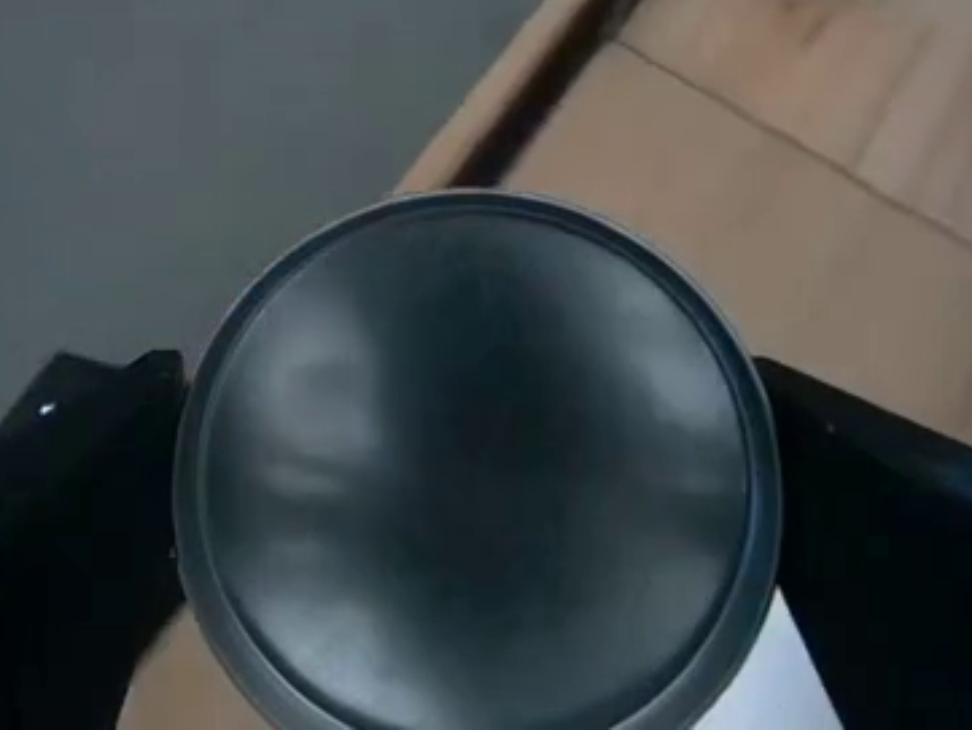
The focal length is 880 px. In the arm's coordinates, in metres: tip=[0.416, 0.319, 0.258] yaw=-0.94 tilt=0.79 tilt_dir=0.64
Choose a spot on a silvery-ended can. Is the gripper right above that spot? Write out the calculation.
Silvery-ended can: at (475, 467)
Spot straight below the gripper: (480, 407)
Error right in the picture ≈ -0.001 m
Error up in the picture ≈ -0.010 m
Picture right, in the arm's axes = (cos(yaw), sin(yaw)) = (cos(-0.94), sin(-0.94)) = (0.590, -0.808)
Picture up, in the arm's axes = (-sin(yaw), cos(yaw)) = (0.808, 0.590)
Move = error right * picture right + error up * picture up = -0.001 * (0.590, -0.808) + (-0.010) * (0.808, 0.590) = (-0.009, -0.005) m
Target = tip + move = (0.416, 0.319) + (-0.009, -0.005) = (0.407, 0.314) m
Distance to move = sqrt((-0.009)^2 + (-0.005)^2) = 0.010 m
Lined up (within 0.02 m)? 0.010 < 0.02, so yes
